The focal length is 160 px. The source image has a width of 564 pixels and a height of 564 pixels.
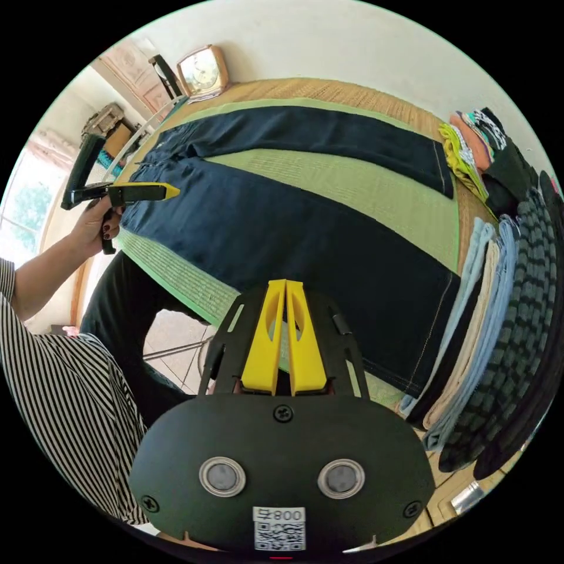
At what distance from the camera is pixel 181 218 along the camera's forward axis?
253 mm

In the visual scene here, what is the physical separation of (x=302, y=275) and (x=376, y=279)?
0.306 feet

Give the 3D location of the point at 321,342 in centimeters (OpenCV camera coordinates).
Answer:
(1.8, 2.7, 7.5)

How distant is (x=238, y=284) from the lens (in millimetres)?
213

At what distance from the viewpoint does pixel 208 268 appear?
227 millimetres

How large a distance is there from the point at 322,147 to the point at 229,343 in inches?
13.32

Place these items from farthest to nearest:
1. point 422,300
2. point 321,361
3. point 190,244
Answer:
point 190,244, point 422,300, point 321,361

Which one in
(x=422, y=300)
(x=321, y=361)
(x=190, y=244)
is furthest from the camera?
(x=190, y=244)

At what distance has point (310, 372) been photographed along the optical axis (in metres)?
0.063

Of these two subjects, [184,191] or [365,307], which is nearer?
[365,307]

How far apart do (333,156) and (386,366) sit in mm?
341

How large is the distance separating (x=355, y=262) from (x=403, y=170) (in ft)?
0.704

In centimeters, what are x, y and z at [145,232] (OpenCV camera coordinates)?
(-31.0, -12.0, 27.5)

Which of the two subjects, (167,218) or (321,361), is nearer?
(321,361)

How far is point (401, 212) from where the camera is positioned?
19.5cm

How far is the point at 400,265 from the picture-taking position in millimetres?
183

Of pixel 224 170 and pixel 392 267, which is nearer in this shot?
pixel 392 267

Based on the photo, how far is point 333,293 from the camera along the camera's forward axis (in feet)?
0.624

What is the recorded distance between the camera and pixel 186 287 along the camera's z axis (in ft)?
0.756

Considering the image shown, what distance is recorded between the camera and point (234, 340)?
0.242ft

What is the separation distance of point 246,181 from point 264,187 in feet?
0.128

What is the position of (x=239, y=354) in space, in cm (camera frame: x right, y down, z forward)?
(-2.0, 3.1, 6.8)

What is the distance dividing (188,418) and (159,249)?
329mm
